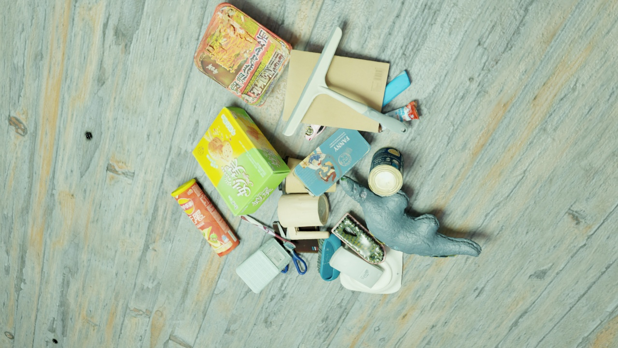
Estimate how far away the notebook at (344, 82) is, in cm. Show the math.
Endpoints: (286, 84), (383, 97)
True size ≈ 20.8 cm
Apparent size = sqrt((383 - 286)^2 + (97 - 84)^2) = 98 px
Focal length ≈ 440 px
Distance = focal length * true size / apparent size = 440 * 20.8 / 98 = 93.4 cm
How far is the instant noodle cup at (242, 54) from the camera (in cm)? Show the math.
Endpoints: (205, 30), (277, 79)
True size ≈ 18.9 cm
Apparent size = sqrt((277 - 205)^2 + (79 - 30)^2) = 87 px
Distance = focal length * true size / apparent size = 440 * 18.9 / 87 = 95.6 cm
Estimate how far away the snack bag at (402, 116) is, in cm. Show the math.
Endpoints: (378, 129), (418, 115)
True size ≈ 9.4 cm
Apparent size = sqrt((418 - 378)^2 + (129 - 115)^2) = 42 px
Distance = focal length * true size / apparent size = 440 * 9.4 / 42 = 98.5 cm
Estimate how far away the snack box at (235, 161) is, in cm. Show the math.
Endpoints: (210, 125), (267, 199)
True size ≈ 21.7 cm
Apparent size = sqrt((267 - 210)^2 + (199 - 125)^2) = 93 px
Distance = focal length * true size / apparent size = 440 * 21.7 / 93 = 102.7 cm
